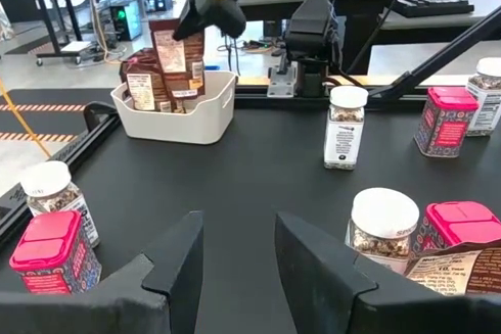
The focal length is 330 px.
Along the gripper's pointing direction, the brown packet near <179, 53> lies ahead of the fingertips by 42.5 centimeters.
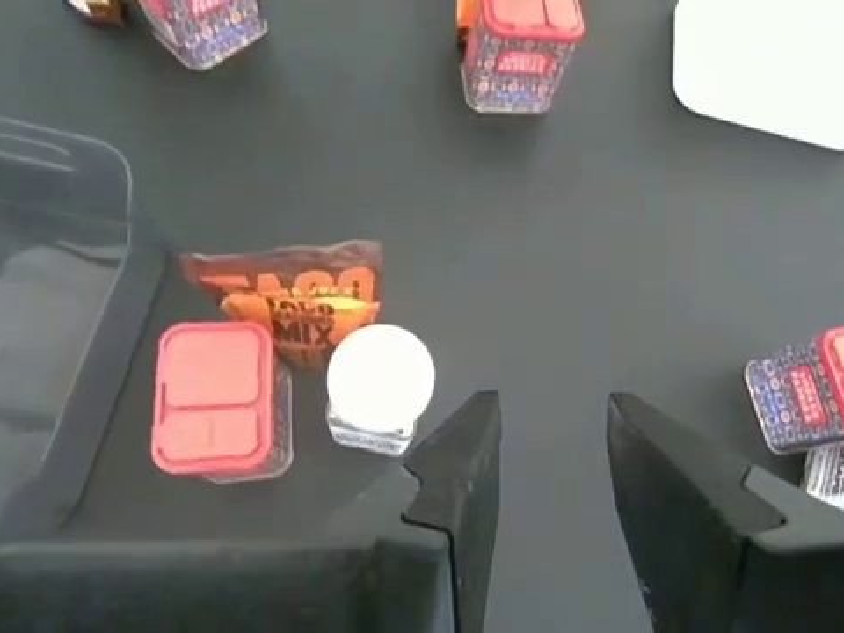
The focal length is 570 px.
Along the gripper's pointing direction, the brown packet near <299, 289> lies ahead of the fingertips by 14.5 centimeters.
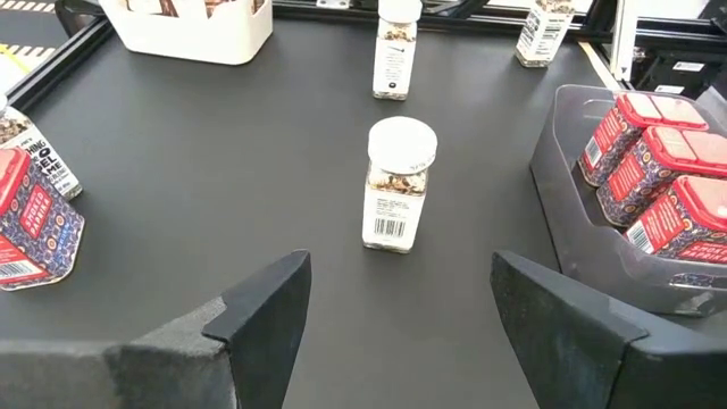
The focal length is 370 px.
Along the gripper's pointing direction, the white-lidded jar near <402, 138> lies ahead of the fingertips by 15.0 centimeters.
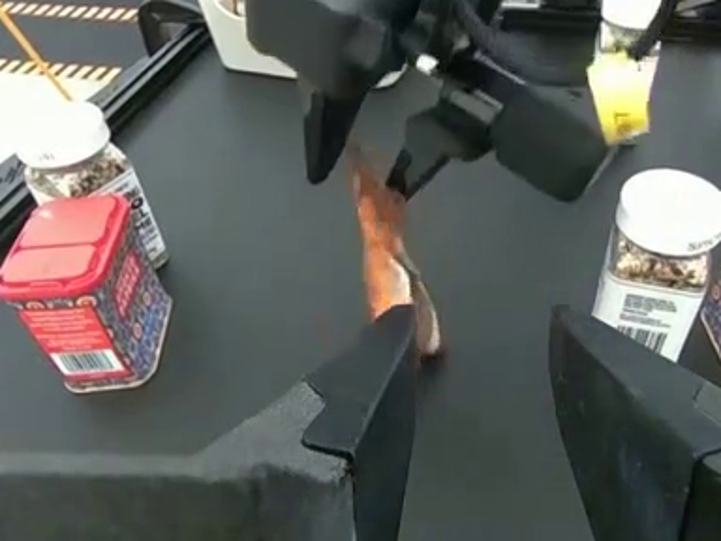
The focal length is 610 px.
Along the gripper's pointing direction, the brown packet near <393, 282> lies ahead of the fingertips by 15.8 centimeters.
